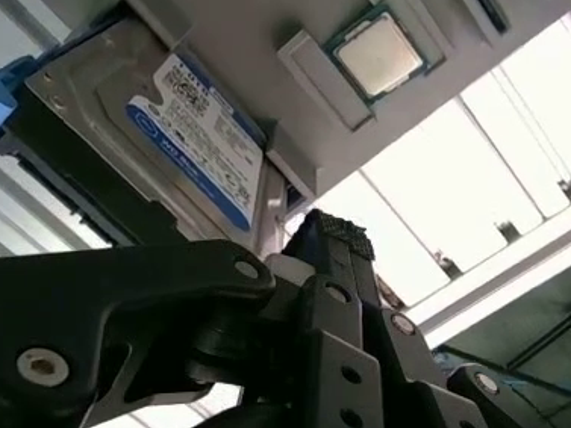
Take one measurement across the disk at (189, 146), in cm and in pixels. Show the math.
Physical span ≈ 8.8 cm
Endpoints: (72, 48), (260, 205)
Apparent span = √((260 − 72)² + (205 − 48)²) = 245 px
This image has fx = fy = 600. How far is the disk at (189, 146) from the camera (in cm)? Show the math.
Depth = focal length × physical span ÷ apparent span = 600 × 8.8 ÷ 245 = 21.6 cm
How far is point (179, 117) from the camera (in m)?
0.23
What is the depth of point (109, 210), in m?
0.17
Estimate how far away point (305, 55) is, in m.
0.28
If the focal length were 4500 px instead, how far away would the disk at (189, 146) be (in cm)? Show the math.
Depth = focal length × physical span ÷ apparent span = 4500 × 8.8 ÷ 245 = 161.6 cm
